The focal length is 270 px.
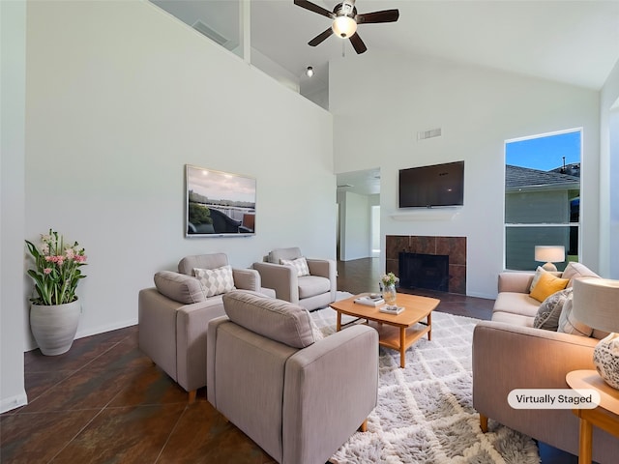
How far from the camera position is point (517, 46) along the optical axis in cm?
344

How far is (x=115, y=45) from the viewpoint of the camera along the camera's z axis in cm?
305

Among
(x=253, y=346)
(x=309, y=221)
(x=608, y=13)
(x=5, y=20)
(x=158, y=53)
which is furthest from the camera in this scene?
(x=309, y=221)

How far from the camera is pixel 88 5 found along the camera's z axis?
2.86 m

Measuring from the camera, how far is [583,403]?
40.8 inches

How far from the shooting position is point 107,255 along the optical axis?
3021 mm

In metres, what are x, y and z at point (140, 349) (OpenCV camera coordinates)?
(-1.48, 1.03, 2.34)

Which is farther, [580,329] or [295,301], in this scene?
[295,301]

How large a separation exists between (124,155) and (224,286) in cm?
194

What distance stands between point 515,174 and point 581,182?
0.79m

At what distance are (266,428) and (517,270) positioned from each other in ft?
15.4

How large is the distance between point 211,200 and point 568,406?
4037 millimetres

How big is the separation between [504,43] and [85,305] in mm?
5961

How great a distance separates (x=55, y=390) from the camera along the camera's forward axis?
6.37ft

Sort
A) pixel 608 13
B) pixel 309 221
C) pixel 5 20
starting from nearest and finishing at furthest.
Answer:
pixel 5 20, pixel 608 13, pixel 309 221

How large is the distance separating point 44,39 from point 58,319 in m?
2.68

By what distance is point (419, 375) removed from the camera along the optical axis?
7.03 ft

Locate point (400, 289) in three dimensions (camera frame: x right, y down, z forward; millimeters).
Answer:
(1782, 1122, 5227)

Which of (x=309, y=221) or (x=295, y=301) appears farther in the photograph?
(x=309, y=221)

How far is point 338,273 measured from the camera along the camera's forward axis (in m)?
7.13

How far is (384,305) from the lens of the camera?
2.73 m

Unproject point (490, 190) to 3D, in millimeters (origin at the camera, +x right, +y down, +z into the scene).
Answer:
(2999, -680, 4434)

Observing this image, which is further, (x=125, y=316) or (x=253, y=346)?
(x=125, y=316)
